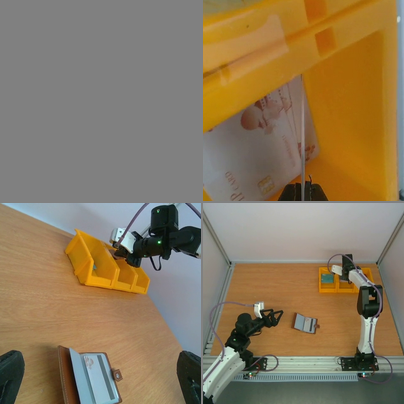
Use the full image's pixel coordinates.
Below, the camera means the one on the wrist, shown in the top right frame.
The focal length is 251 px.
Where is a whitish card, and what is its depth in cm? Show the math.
Location: (248, 163)
Endpoints: (204, 188), (293, 134)
Size in pixels = √((293 − 204)² + (188 − 134)²) = 104 px
Actual size ≈ 5.4 cm
Distance from the camera = focal length × actual size / size in pixels = 251 × 5.4 / 104 = 13.0 cm
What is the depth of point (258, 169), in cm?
13.8
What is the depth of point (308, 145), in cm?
15.7
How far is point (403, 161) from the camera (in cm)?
36.7
